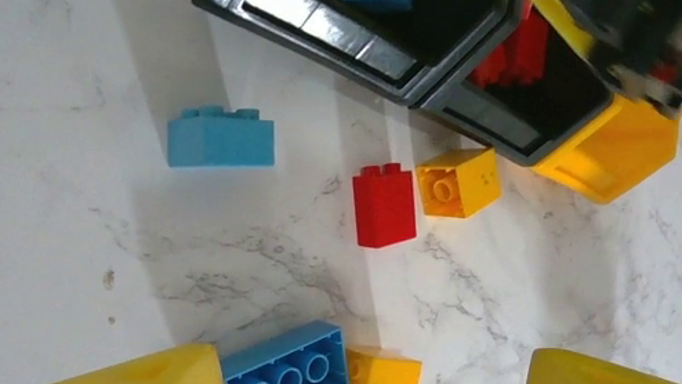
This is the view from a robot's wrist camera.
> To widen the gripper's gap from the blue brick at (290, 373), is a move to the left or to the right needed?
Right.
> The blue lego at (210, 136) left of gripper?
Yes.
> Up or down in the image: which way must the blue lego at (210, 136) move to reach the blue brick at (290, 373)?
Down.
